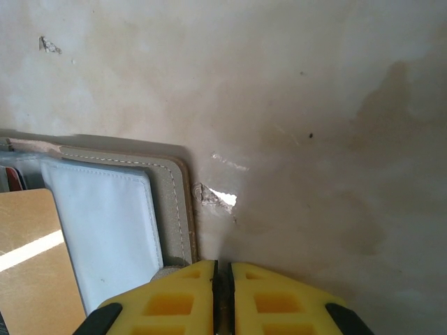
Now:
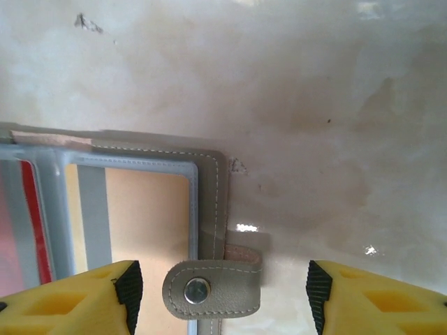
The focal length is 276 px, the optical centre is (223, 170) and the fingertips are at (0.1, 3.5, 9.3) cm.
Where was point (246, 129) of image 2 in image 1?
[209, 149]
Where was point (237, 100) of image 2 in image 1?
[193, 113]
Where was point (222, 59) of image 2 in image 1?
[170, 65]
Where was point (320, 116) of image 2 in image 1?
[298, 128]
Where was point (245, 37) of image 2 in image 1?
[190, 32]
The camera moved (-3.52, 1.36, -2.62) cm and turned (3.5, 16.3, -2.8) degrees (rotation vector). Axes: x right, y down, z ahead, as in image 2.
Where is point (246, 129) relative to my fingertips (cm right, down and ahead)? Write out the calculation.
Match in image 1: (209, 149)
Lens distortion: small
With the camera's turn undone = (209, 149) rotated by (-3.5, -16.3, 2.8) degrees = (128, 163)
Shift in x = 128 − 246 = -118 px
Pixels from centre = 128 − 223 = -95 px
Depth = (focal length × move right − pixels from centre × move ahead) ÷ shift = (276 × (-3.52) − (-95) × (-2.62)) ÷ (-118) = (-971.52 − 248.9) ÷ (-118) = -1220.42 ÷ (-118) = 10.3 cm
Right of the camera = (x − centre x) × depth ÷ focal length = (246 − 223) × 10.3 ÷ 276 = 0.9 cm
Down from the camera = (y − centre y) × depth ÷ focal length = (129 − 170) × 10.3 ÷ 276 = -1.5 cm
Offset = (right, down, depth) − fingertips = (0.9, -1.5, 10.3) − (0.1, 3.5, 9.3) = (0.8, -5.0, 1.0) cm
Between the fingers? no
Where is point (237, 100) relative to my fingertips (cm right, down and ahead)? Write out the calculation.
Match in image 1: (193, 113)
Lens distortion: small
With the camera's turn undone = (193, 113) rotated by (-3.5, -16.3, 2.8) degrees = (112, 123)
Shift in x = 112 − 237 = -125 px
Pixels from centre = 112 − 223 = -111 px
Depth = (focal length × move right − pixels from centre × move ahead) ÷ shift = (276 × (-3.52) − (-111) × (-2.62)) ÷ (-125) = (-971.52 − 290.82) ÷ (-125) = -1262.34 ÷ (-125) = 10.1 cm
Right of the camera = (x − centre x) × depth ÷ focal length = (237 − 223) × 10.1 ÷ 276 = 0.5 cm
Down from the camera = (y − centre y) × depth ÷ focal length = (100 − 170) × 10.1 ÷ 276 = -2.6 cm
Offset = (right, down, depth) − fingertips = (0.5, -2.6, 10.1) − (0.1, 3.5, 9.3) = (0.4, -6.1, 0.8) cm
Between the fingers? no
